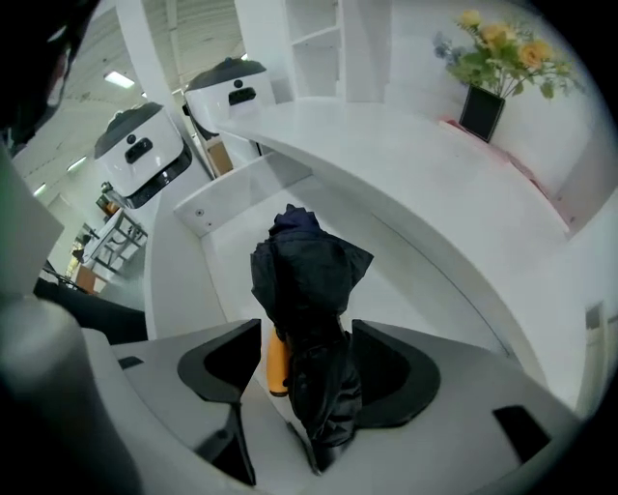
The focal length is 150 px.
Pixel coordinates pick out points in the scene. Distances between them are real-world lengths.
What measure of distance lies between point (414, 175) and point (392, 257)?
13.8 centimetres

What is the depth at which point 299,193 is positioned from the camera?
0.30 m

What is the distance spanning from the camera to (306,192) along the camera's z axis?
0.30 meters

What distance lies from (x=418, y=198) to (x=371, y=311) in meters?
0.15

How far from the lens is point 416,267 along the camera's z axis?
0.20 m

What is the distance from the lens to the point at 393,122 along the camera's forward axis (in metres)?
0.18

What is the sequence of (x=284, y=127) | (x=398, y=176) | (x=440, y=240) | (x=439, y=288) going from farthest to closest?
1. (x=284, y=127)
2. (x=439, y=288)
3. (x=398, y=176)
4. (x=440, y=240)

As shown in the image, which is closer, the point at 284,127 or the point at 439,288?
the point at 439,288

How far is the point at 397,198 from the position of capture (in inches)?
3.68

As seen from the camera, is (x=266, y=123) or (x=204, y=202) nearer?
(x=204, y=202)

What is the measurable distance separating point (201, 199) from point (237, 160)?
0.30m

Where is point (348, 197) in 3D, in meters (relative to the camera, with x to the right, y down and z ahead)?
(0.082, -0.101, 0.282)

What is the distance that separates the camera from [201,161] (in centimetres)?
80.1

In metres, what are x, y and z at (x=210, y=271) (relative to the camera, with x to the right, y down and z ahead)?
(-0.163, 0.040, 0.220)

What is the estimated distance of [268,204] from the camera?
11.41 inches

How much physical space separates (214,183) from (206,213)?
57mm

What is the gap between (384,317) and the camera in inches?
6.74
